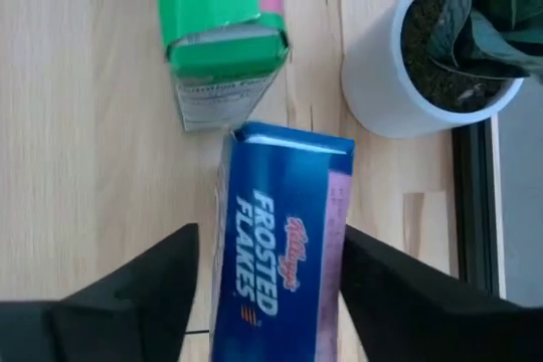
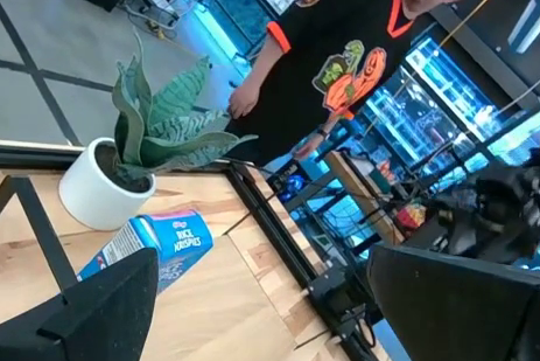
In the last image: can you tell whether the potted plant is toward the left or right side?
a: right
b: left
b
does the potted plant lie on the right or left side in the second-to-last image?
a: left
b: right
b
